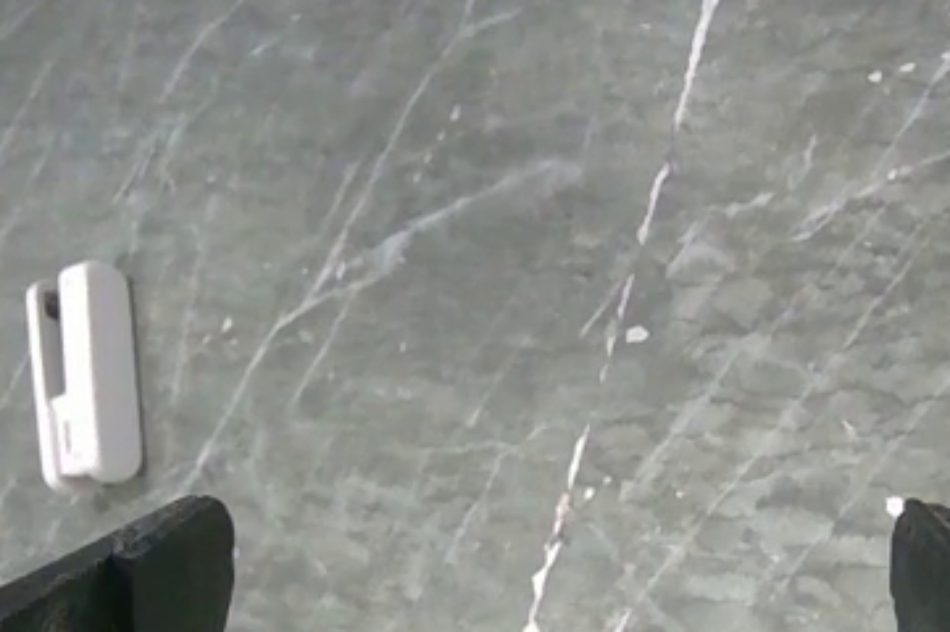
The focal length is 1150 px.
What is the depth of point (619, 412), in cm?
41.8
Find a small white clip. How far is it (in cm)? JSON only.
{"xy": [85, 372], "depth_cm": 51.5}
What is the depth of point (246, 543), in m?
0.493
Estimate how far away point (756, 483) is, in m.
0.390
